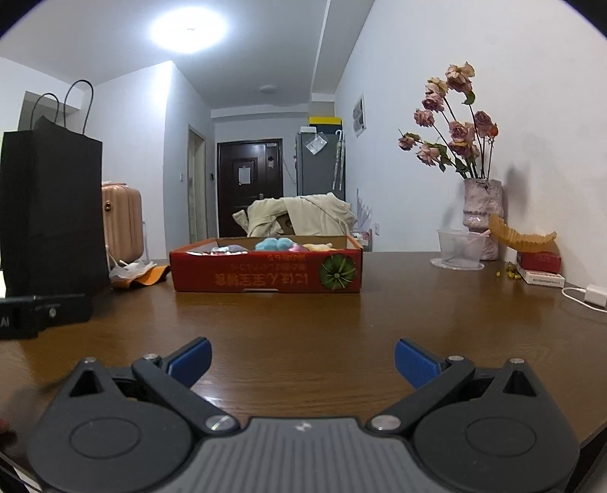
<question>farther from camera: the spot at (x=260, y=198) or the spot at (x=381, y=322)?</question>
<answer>The spot at (x=260, y=198)</answer>
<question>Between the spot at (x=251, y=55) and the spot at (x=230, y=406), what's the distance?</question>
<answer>11.7 ft</answer>
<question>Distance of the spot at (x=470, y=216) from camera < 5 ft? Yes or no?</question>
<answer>Yes</answer>
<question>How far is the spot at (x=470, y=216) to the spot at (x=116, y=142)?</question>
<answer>11.1 ft</answer>
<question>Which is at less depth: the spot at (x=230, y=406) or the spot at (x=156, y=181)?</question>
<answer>The spot at (x=230, y=406)</answer>
